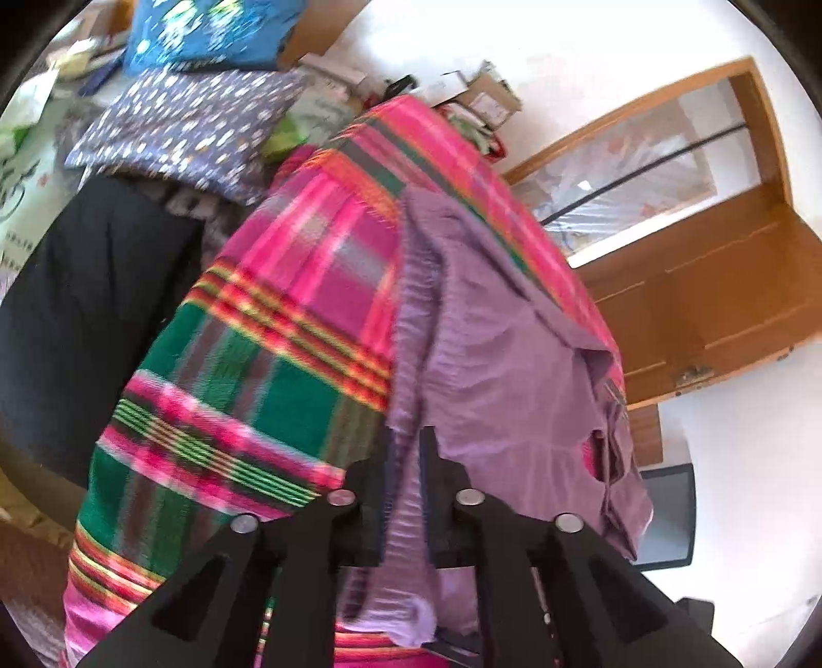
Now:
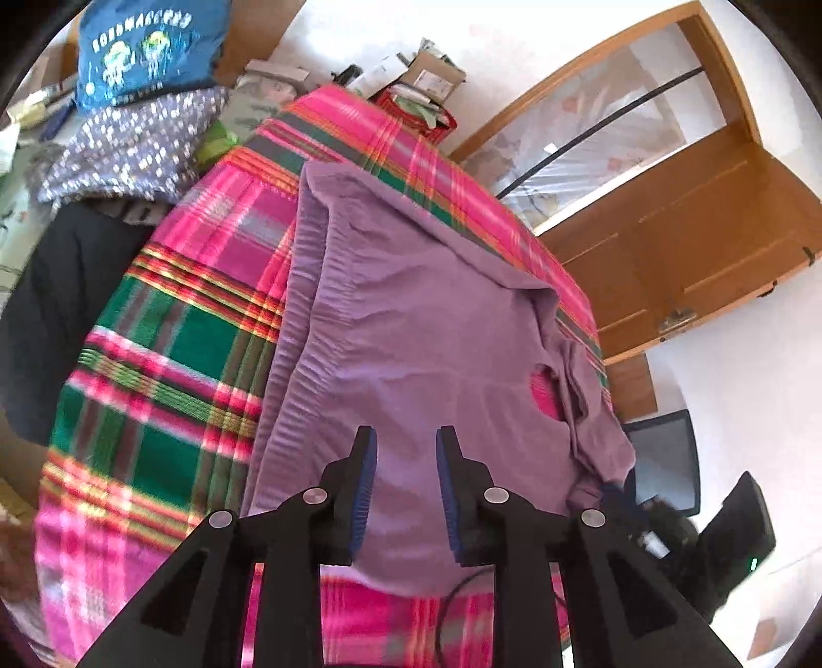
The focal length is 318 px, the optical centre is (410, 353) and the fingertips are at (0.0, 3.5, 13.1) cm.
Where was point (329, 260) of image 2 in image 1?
[446, 319]
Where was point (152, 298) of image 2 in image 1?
[228, 340]
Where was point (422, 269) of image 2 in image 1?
[513, 329]
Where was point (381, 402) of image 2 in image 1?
[481, 480]
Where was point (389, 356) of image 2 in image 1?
[490, 429]
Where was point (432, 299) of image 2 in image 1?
[519, 361]
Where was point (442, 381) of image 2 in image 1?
[525, 451]
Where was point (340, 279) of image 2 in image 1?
[454, 342]
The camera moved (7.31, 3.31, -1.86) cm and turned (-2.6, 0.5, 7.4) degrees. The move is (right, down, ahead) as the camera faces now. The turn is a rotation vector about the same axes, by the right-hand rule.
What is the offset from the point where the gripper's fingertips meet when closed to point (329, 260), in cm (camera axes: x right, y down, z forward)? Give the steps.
Same point in image 1: (446, 319)
Lens distortion: small
Without the rotation = (446, 319) rotated by (2.6, -0.5, -7.4) degrees = (438, 300)
Disparity in x = 438 - 329 = 109 px
Pixels from centre = 438 - 410 = 28 px
Depth = (focal length * move right - pixels from centre * move ahead) / disparity = (318 * 7.31 - 28 * (-1.86)) / 109 = (2324.58 - (-52.08)) / 109 = 2376.66 / 109 = 21.8 cm
Right of the camera: about -5.8 cm
Down from the camera: about -6.8 cm
Offset = (right, down, depth) - fingertips = (-5.8, -6.8, 21.8) - (0.0, 3.5, 13.1) = (-5.8, -10.3, 8.7) cm
Between the fingers? no
